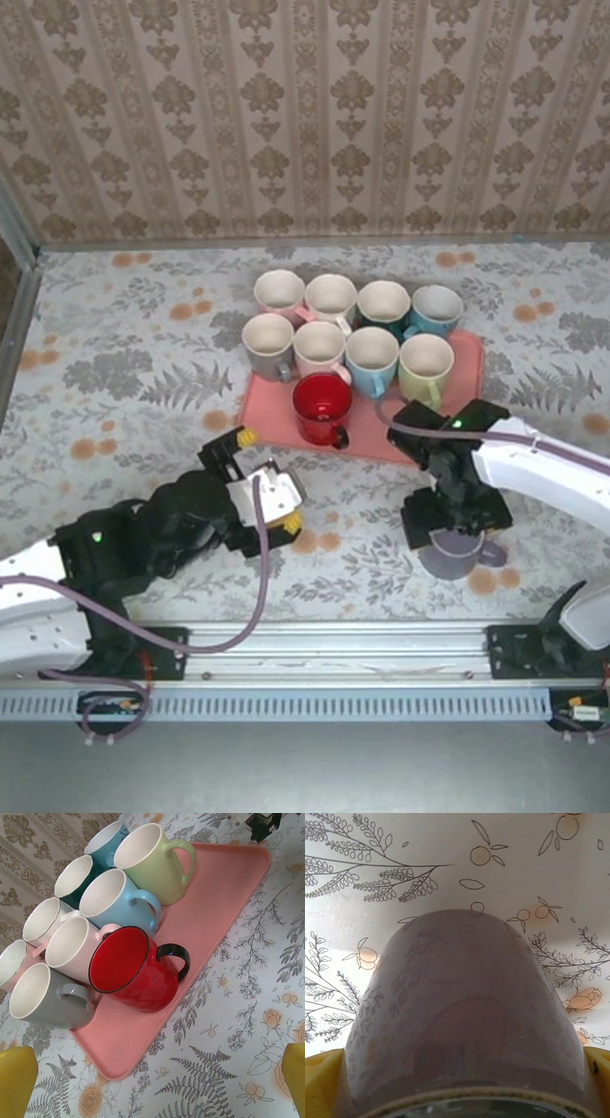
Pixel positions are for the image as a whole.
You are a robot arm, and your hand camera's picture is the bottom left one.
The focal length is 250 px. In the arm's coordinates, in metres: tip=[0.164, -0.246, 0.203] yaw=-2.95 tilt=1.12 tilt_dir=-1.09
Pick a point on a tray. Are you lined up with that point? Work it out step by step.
Tray: pixel (228, 889)
Spot straight below the gripper: (262, 1097)
Error right in the picture ≈ 0.019 m, after correcting for the viewing angle (in raw pixels, the point is left of the landing spot)
Error up in the picture ≈ 0.265 m
Picture right, in the arm's axes = (cos(yaw), sin(yaw)) = (cos(-2.95), sin(-2.95)) = (-0.982, -0.190)
Picture up, in the arm's axes = (-sin(yaw), cos(yaw)) = (0.190, -0.982)
Move = error right × picture right + error up × picture up = 0.019 × (-0.982, -0.190) + 0.265 × (0.190, -0.982) = (0.032, -0.264) m
New position = tip + move = (0.164, -0.246) + (0.032, -0.264) = (0.196, -0.510) m
Distance to move = √(0.032² + (-0.264)²) = 0.266 m
Lined up (within 0.02 m)? 0.266 ≥ 0.02, so no
